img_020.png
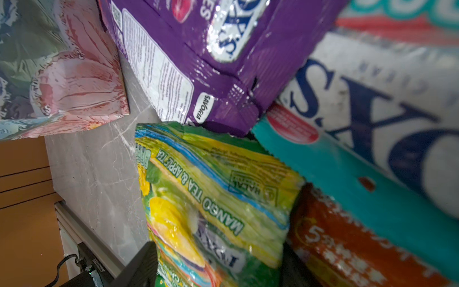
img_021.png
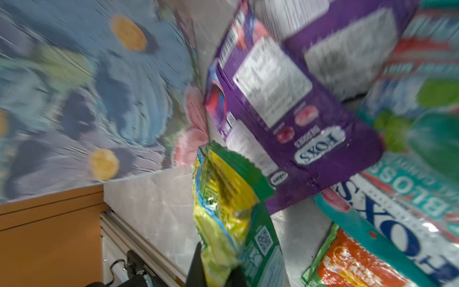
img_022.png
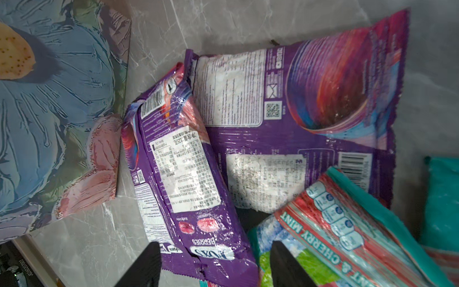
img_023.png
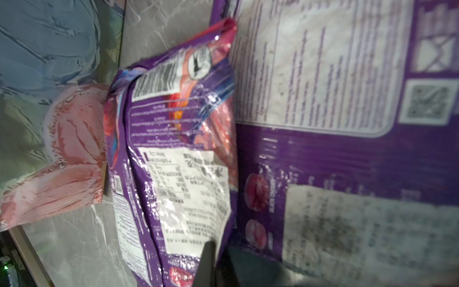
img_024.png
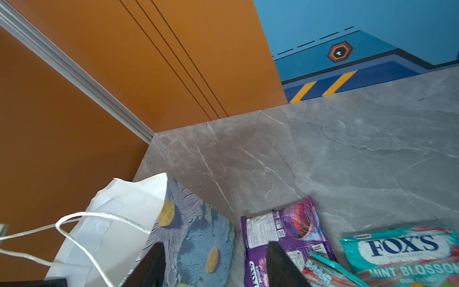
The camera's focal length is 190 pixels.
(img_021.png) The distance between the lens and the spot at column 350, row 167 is 15.1 centimetres.
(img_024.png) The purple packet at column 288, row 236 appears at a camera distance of 36.4 centimetres.
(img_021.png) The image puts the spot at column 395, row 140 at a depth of 13.2 centimetres.
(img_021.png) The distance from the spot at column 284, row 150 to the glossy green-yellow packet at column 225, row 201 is 12.1 centimetres.
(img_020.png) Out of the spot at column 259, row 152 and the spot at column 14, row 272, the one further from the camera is the spot at column 14, row 272.
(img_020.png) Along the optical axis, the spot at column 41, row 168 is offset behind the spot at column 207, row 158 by 38.0 centimetres.
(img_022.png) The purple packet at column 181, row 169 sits 14.6 centimetres from the camera.
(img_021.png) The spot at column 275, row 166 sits 19.4 centimetres from the camera.
